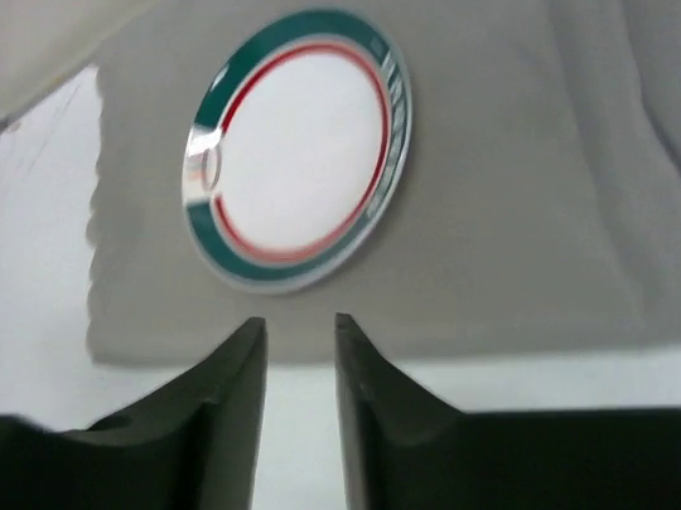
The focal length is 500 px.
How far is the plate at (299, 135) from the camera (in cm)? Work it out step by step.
Physical size ≈ 19.7 cm
Edge pixels: (249, 290), (342, 12)
Size in the image = √((342 - 249)² + (290 - 12)²) = 293 px
Depth = focal length × physical size / size in the image = 500 × 19.7 / 293 = 33.6 cm
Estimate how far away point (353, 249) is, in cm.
28.9
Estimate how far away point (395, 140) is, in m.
0.290
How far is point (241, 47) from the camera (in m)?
0.387
